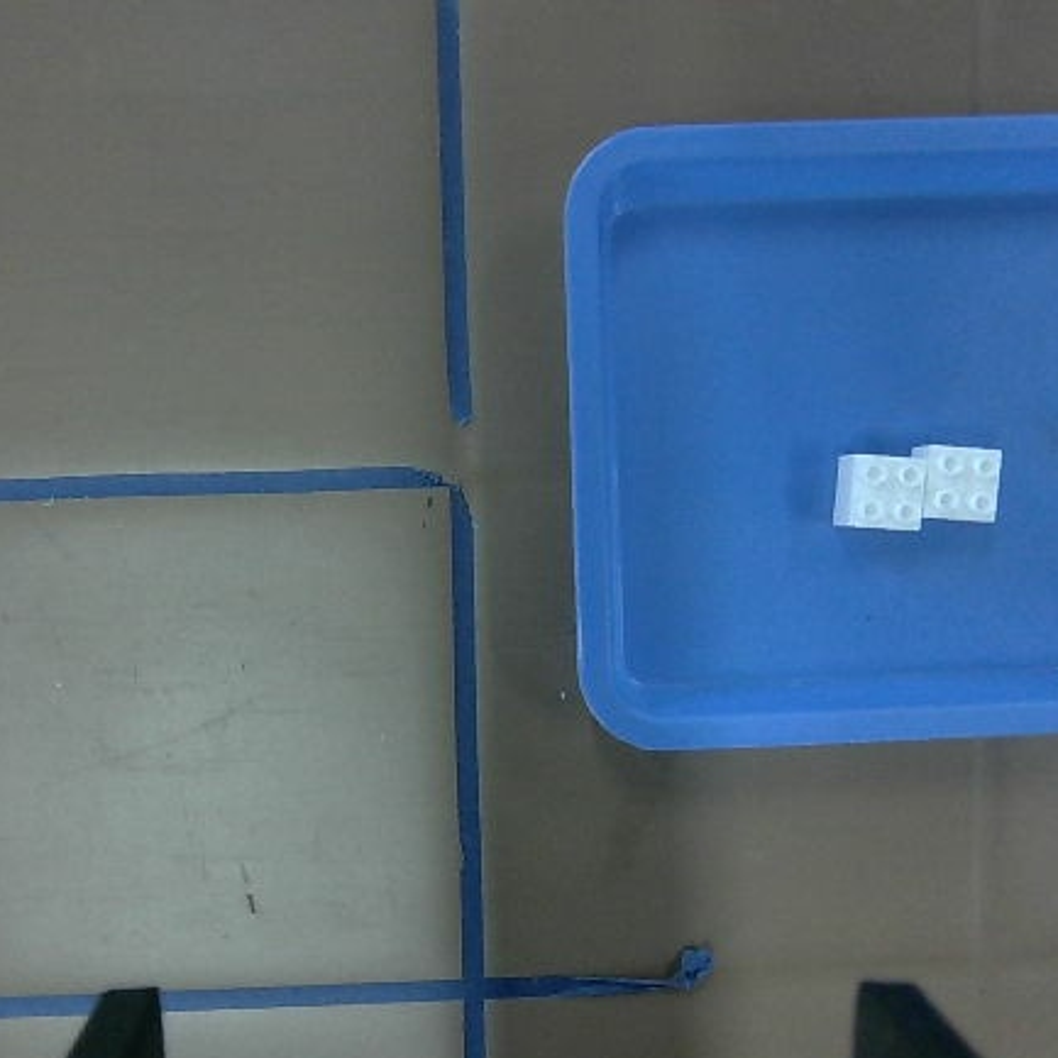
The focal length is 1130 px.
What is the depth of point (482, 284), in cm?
50.8
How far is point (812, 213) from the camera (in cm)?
50.8
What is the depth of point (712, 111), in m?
0.50
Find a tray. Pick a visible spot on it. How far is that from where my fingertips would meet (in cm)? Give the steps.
Where the fingertips would meet: pixel (514, 996), depth ~ 16.0 cm
Tray: pixel (797, 294), depth ~ 51.1 cm
Ahead = object depth - fingertip depth = 51.1 - 16.0 = 35.1 cm
Right of the fingertips ~ 15.4 cm
Down from the fingertips ~ -19.0 cm
Total distance = sqrt(ahead**2 + right**2 + down**2) = sqrt(35.1**2 + 15.4**2 + (-19.0)**2) = 42.8 cm
